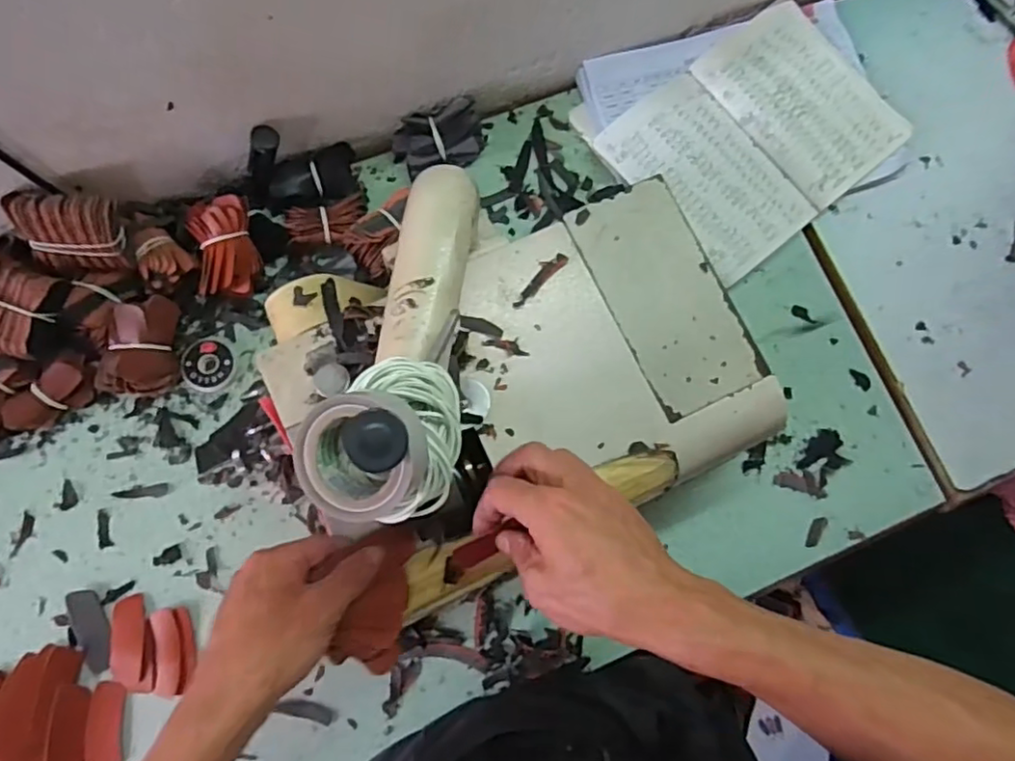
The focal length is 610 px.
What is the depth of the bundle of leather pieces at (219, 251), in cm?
55.0
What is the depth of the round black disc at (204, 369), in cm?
57.7
